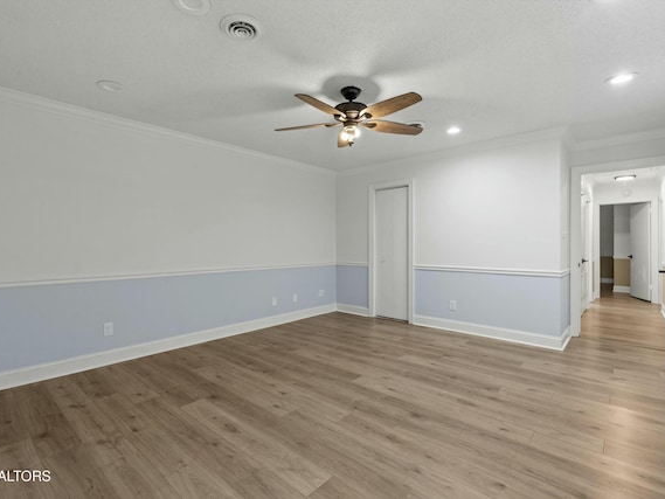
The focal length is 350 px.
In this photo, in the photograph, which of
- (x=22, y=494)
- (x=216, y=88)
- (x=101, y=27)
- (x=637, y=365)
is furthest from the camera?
(x=637, y=365)

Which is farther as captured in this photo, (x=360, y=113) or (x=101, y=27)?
(x=360, y=113)

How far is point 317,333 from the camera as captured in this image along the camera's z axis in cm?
461

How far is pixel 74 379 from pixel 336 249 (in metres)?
4.12

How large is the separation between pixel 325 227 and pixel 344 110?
3219mm

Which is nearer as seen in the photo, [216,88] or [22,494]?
[22,494]

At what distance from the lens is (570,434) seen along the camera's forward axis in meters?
2.22

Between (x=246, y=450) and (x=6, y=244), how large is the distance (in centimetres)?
267

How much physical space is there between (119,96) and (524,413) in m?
4.07

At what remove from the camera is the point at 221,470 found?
1817mm

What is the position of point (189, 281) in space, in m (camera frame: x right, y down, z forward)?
(-1.70, 0.38, 4.07)

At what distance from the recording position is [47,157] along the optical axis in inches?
119

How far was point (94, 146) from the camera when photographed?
330cm

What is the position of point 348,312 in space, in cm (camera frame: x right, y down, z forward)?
(27, 109, 598)

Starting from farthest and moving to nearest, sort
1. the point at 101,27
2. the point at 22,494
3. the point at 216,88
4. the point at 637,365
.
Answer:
the point at 637,365, the point at 216,88, the point at 101,27, the point at 22,494

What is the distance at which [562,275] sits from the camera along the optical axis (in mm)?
4090

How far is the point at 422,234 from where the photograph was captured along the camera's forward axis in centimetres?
509

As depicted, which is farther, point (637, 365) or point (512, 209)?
point (512, 209)

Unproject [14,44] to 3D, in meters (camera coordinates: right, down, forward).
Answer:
(-2.06, -1.32, 2.16)

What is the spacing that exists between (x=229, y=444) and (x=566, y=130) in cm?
438

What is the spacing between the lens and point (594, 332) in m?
4.77

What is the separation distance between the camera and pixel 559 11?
195cm

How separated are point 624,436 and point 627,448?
0.51ft
